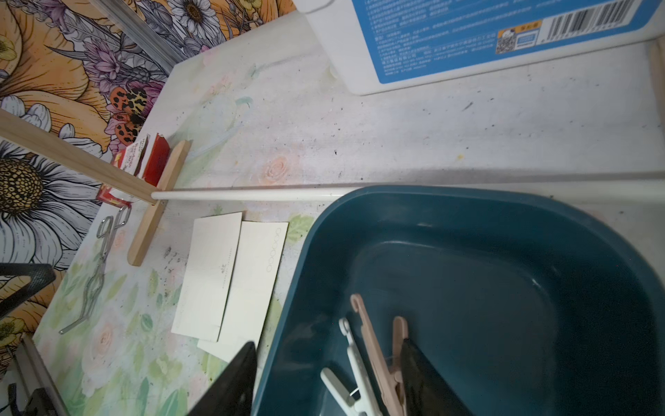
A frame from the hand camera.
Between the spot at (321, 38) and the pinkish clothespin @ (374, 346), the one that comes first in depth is the pinkish clothespin @ (374, 346).
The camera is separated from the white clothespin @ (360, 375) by 16.7 cm.
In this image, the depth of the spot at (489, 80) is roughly 21.4 cm.
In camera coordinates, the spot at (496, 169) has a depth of 18.8 cm.
